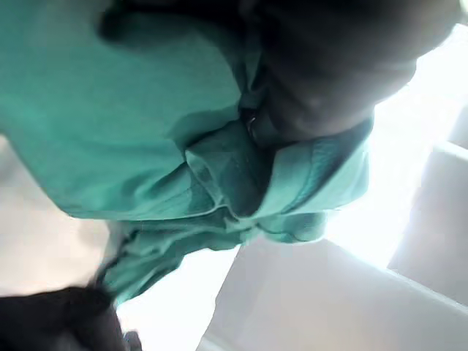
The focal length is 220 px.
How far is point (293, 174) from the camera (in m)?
0.071
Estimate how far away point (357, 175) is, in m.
0.076
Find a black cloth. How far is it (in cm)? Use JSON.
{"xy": [72, 318], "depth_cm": 13.5}
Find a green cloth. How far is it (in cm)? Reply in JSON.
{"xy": [127, 129], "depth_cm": 7.3}
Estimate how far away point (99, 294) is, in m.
0.166
